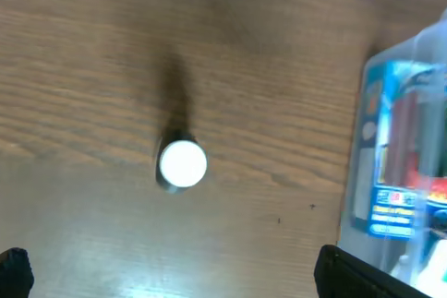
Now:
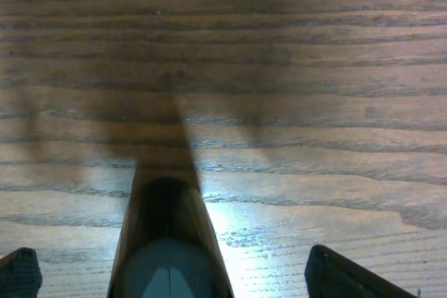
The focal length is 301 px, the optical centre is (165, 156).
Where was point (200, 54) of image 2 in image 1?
[198, 91]
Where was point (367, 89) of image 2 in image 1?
[259, 118]
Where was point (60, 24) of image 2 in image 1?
[149, 68]
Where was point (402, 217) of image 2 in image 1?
[271, 177]
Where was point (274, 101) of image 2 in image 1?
[223, 114]
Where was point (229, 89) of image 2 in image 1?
[207, 106]
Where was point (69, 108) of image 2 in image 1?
[143, 99]
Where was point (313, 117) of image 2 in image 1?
[237, 124]
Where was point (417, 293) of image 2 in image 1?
[278, 220]
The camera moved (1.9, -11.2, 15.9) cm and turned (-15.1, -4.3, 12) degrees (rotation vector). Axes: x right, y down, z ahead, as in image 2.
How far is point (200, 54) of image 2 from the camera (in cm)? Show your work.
In image 1: (198, 91)
Lens distortion: small
Corrected for the turn = (198, 91) rotated by (15.1, 4.3, -12) degrees = (201, -9)
Shift in y = -9 − 54 = -63 px
Pixels from centre = -9 − 156 = -165 px
Depth = (focal length × move down − pixels from centre × move ahead) ÷ shift = (301 × (-11.2) − (-165) × 15.9) ÷ (-63) = (-3371.2 − (-2623.5)) ÷ (-63) = -747.7 ÷ (-63) = 11.9 cm
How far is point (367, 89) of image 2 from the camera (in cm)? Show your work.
In image 1: (259, 118)
Lens distortion: small
Corrected for the turn = (259, 118) rotated by (15.1, 4.3, -12) degrees = (273, 7)
Shift in x = 273 − 367 = -94 px
Pixels from centre = 273 − 165 = 108 px
Depth = (focal length × move right − pixels from centre × move ahead) ÷ shift = (301 × 1.9 − 108 × 15.9) ÷ (-94) = (571.9 − 1717.2) ÷ (-94) = -1145.3 ÷ (-94) = 12.2 cm
